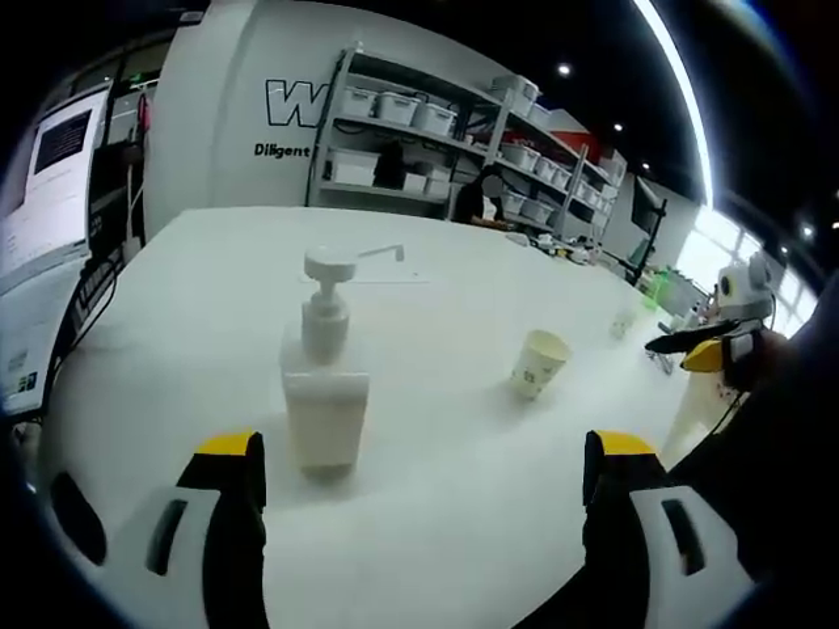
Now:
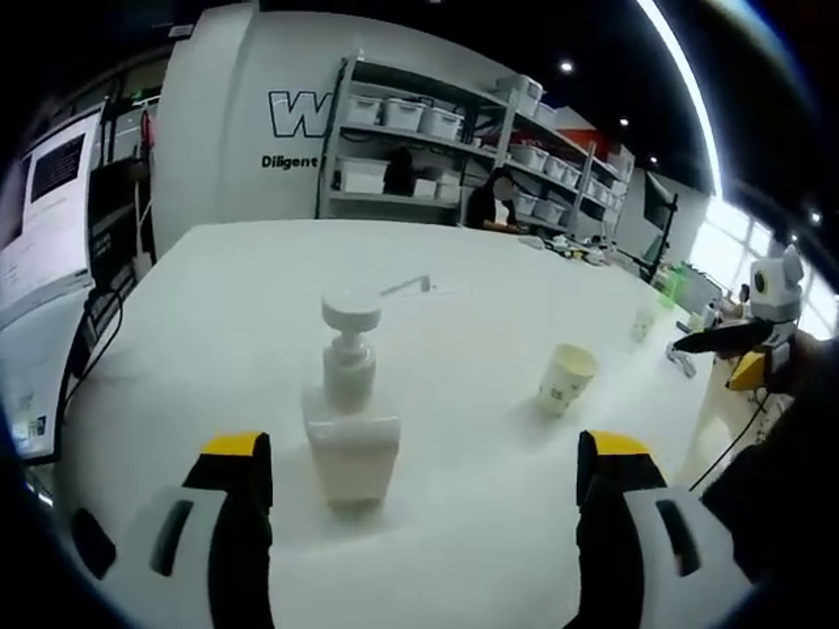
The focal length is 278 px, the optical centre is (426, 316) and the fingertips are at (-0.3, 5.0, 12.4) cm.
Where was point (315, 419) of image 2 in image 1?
[292, 371]
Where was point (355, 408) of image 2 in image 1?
[330, 359]
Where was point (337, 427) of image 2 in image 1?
[312, 378]
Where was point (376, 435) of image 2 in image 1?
[348, 389]
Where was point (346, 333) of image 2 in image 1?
[325, 284]
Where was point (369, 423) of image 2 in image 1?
[341, 377]
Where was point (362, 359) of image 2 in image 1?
[338, 312]
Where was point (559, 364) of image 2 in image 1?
[532, 349]
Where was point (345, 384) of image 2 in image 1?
[321, 336]
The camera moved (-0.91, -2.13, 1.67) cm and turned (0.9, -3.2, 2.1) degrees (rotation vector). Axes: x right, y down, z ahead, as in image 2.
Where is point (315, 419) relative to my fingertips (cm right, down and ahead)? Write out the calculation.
Match in image 1: (292, 371)
Lens distortion: too large to triangulate
Depth: about 14.9 cm
Right of the camera: about -6.7 cm
Down from the camera: about 6.2 cm
Offset = (right, down, depth) - fingertips = (-6.7, 6.2, 14.9) - (-0.3, 5.0, 12.4) = (-6.4, 1.2, 2.5) cm
Between the fingers? no
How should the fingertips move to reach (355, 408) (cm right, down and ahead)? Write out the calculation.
Match in image 1: (330, 359)
Lens distortion: too large to triangulate
Depth: about 15.7 cm
Right of the camera: about -4.3 cm
Down from the camera: about 5.5 cm
Offset = (right, down, depth) - fingertips = (-4.3, 5.5, 15.7) - (-0.3, 5.0, 12.4) = (-4.0, 0.5, 3.3) cm
Between the fingers? no
